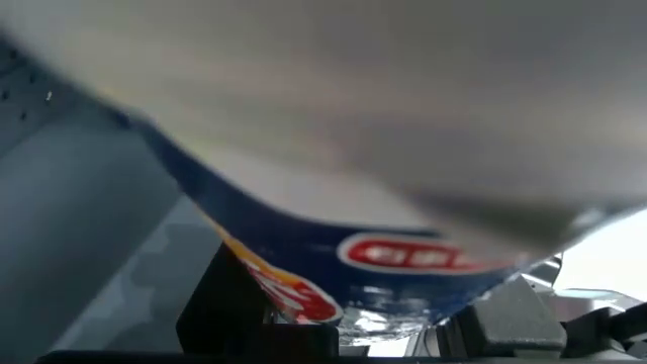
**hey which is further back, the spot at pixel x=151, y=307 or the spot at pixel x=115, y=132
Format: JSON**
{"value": "spot at pixel x=115, y=132"}

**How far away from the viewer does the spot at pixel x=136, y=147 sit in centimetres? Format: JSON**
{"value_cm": 30.6}

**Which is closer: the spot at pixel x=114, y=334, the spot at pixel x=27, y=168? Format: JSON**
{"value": "spot at pixel x=114, y=334"}

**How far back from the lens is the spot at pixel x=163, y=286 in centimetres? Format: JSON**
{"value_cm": 24.8}

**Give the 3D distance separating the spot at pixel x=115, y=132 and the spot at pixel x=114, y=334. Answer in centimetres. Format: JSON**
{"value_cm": 18.1}

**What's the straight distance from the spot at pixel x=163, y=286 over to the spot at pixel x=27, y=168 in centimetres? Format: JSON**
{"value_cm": 16.1}

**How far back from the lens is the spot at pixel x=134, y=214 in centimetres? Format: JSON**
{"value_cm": 27.2}

